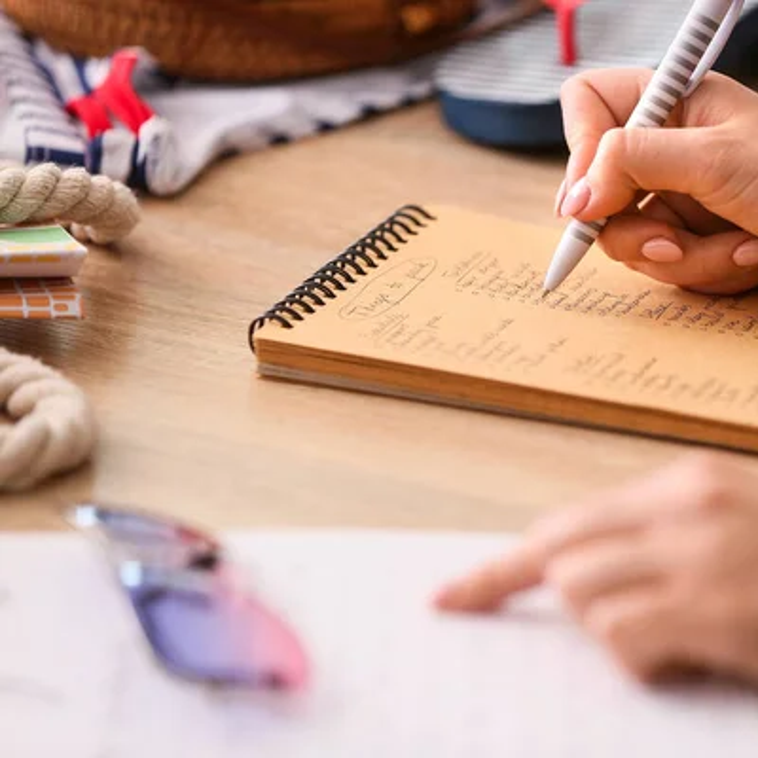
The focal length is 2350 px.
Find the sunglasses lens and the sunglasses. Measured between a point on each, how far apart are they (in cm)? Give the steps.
Sunglasses lens: at (220, 637), depth ≈ 54.5 cm
Sunglasses: at (194, 603), depth ≈ 54.8 cm
Offset across the image ≈ 1.0 cm
Depth offset = 54.8 - 54.5 = 0.3 cm
Distance = √(offset across the image² + depth offset²) = √(1.0² + 0.3²) = 1.0 cm
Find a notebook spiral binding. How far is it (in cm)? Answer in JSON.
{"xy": [343, 270], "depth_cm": 73.0}
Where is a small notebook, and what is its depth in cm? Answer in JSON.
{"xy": [618, 343], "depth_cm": 68.6}
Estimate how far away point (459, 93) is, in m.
0.898
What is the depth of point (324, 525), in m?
0.609
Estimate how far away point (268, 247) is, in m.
0.783
